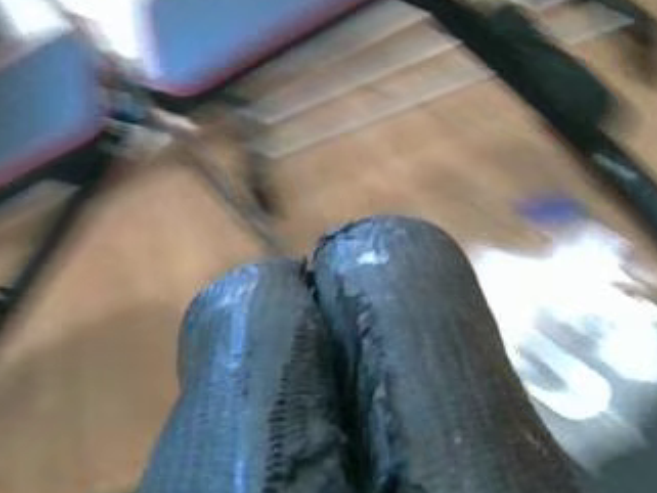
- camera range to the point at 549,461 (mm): 66
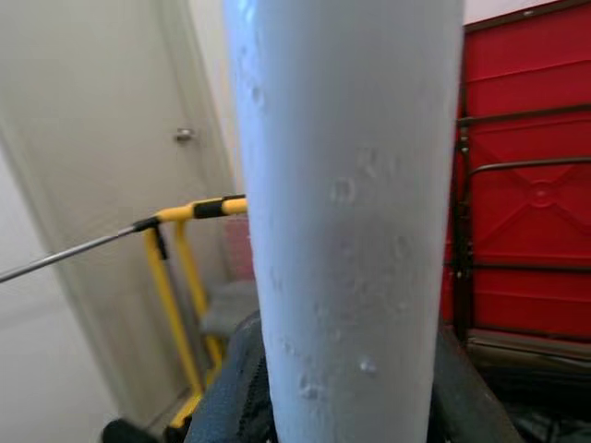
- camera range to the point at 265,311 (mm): 60
